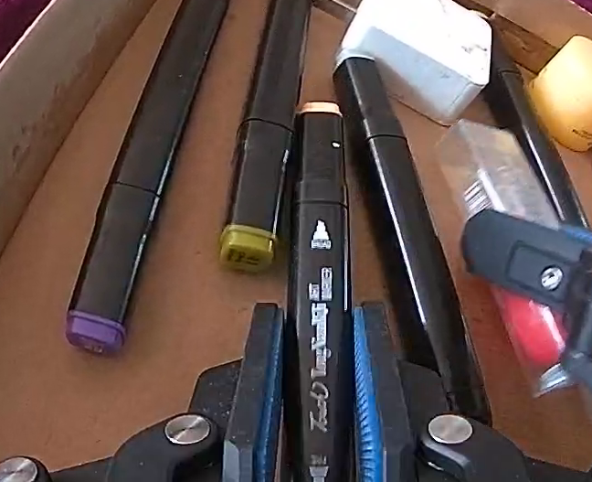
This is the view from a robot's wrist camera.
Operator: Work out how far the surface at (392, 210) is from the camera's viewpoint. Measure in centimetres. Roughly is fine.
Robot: 14
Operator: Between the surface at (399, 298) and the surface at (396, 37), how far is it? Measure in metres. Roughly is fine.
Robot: 0.08
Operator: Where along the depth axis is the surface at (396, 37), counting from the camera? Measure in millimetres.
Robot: 165
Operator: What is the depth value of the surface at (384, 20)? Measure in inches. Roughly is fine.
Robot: 7
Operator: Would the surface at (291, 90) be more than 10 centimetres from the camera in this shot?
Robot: yes
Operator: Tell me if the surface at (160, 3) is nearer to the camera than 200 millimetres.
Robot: yes
